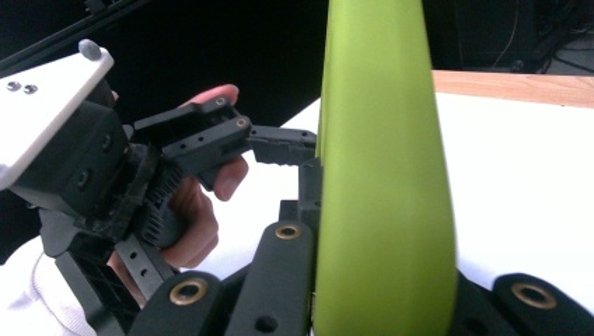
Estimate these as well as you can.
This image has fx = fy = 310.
Between the lime-green clown-print phone case seen at 381,168 and the surface at 577,135, what's the distance, in cm? Answer in JSON.
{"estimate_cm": 37.1}

Between the surface at 562,199 and the surface at 147,255, what's the distance, in cm? Answer in JSON.
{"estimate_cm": 32.2}

Between the surface at 73,178 and the surface at 231,178, what's the distance, in cm? Answer in JSON.
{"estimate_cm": 7.8}

Between the surface at 484,174 and the surface at 118,261, what's the distance, in cm? Answer in JSON.
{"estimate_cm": 33.2}

what is distance of the lime-green clown-print phone case seen at 381,168 to the camera
Use cm. Answer in JSON.
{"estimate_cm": 5.3}

Determine whether the surface at 231,178 is positioned at a distance of less than 32 cm from the camera. Answer in JSON.
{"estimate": true}

